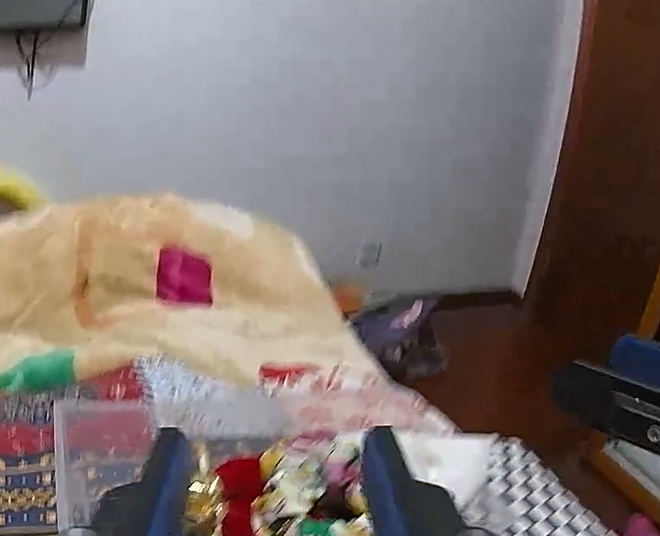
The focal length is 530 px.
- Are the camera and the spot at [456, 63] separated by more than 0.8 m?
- yes
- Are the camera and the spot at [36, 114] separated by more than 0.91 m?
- yes
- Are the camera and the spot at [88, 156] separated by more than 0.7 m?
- yes
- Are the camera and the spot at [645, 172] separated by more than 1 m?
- yes
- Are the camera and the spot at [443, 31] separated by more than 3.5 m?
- no
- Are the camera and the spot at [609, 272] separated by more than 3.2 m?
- no
